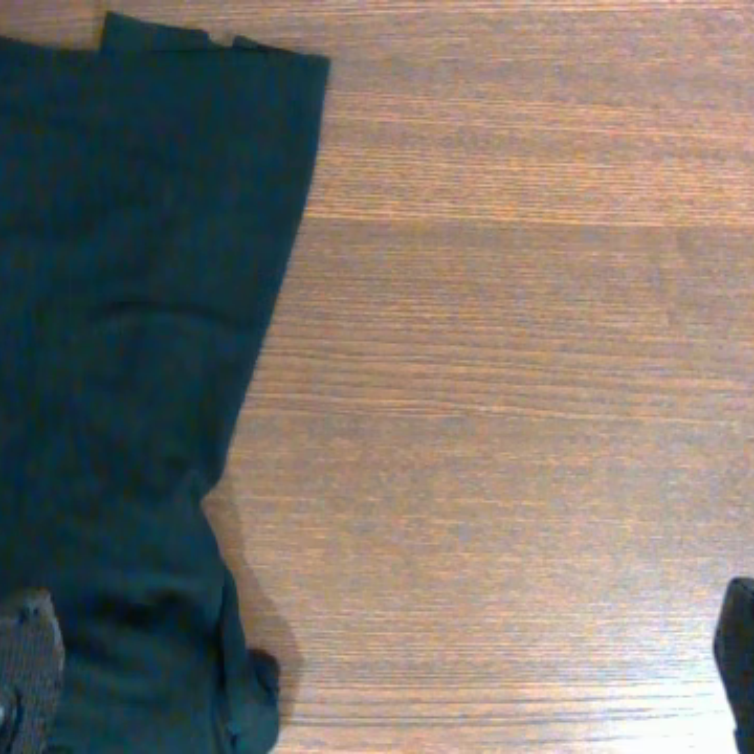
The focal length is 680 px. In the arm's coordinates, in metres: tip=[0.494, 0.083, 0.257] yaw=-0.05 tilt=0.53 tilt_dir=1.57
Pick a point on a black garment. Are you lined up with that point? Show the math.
Black garment: at (72, 185)
Going straight down, the gripper lands at: (402, 478)
Error right in the picture: about -0.180 m
Error up in the picture: about 0.153 m
Picture right, in the arm's axes = (cos(yaw), sin(yaw)) = (cos(-0.05), sin(-0.05)) = (0.999, -0.050)
Picture up, in the arm's axes = (-sin(yaw), cos(yaw)) = (0.050, 0.999)
Move = error right * picture right + error up * picture up = -0.180 * (0.999, -0.050) + 0.153 * (0.050, 0.999) = (-0.172, 0.162) m
Goal = tip + move = (0.494, 0.083) + (-0.172, 0.162) = (0.322, 0.245) m
Length of the move = sqrt((-0.172)^2 + 0.162^2) = 0.236 m
Lined up (within 0.02 m)? 0.236 >= 0.02, so no
